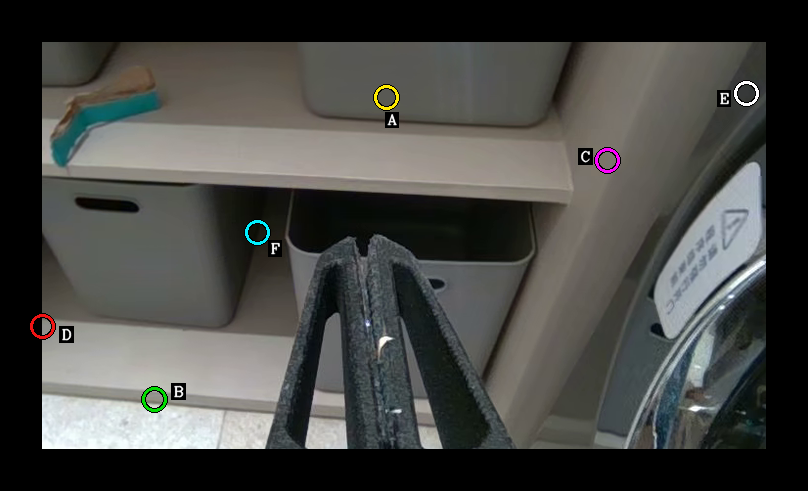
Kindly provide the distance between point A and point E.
roughly 31.7 cm

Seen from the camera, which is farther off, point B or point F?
Point F is farther.

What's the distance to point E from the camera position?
Depth: 34.8 cm.

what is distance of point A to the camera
The depth is 59.7 cm.

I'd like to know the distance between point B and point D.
Approximately 21.4 cm.

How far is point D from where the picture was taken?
Estimated at 88.8 cm.

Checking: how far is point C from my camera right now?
It's about 50.5 cm away.

